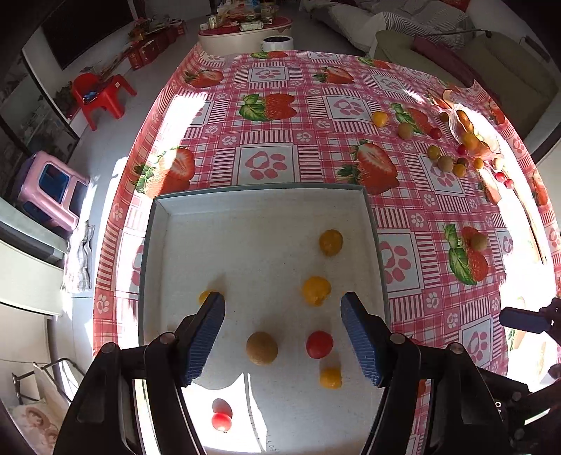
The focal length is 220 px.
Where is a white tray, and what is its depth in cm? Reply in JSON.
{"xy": [242, 242], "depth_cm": 20.5}
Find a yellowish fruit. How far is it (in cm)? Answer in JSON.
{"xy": [316, 288], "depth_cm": 17.0}
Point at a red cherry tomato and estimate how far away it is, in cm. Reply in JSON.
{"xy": [320, 342], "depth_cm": 15.7}
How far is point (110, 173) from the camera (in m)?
0.949
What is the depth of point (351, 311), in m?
0.098
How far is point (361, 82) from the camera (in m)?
0.318
